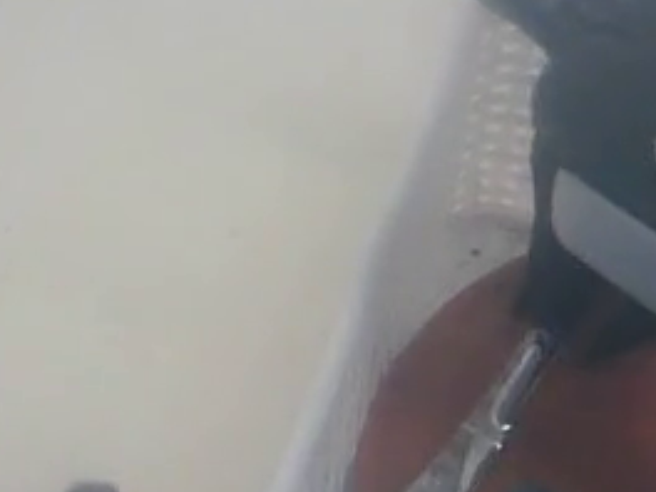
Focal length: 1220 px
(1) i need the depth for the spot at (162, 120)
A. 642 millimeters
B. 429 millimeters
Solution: B
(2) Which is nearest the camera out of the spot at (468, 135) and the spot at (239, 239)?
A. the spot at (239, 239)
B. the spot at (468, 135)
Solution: B
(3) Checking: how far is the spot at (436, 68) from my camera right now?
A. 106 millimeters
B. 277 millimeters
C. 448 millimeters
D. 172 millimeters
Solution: C
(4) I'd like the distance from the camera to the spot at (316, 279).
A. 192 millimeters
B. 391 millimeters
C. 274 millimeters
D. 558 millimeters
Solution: B
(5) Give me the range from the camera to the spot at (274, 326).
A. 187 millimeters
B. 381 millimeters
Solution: B
